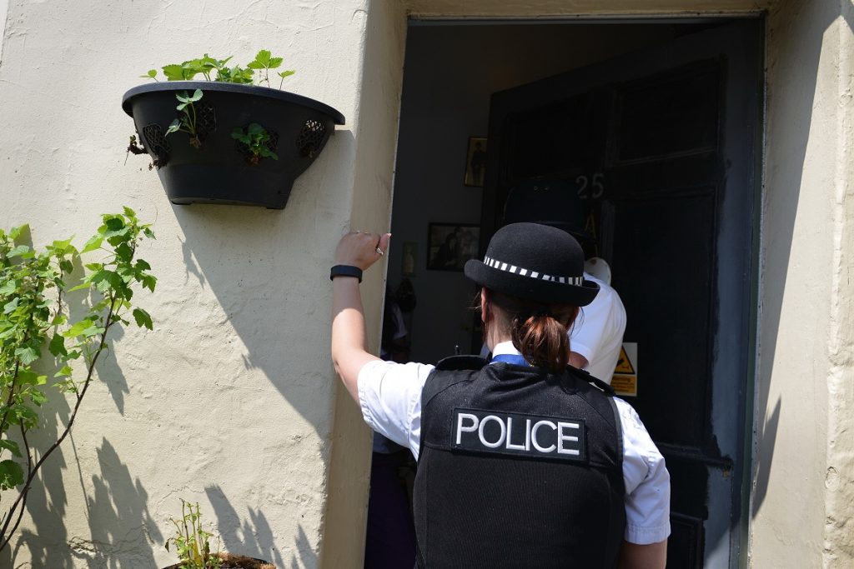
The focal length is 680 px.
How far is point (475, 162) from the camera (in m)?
4.176
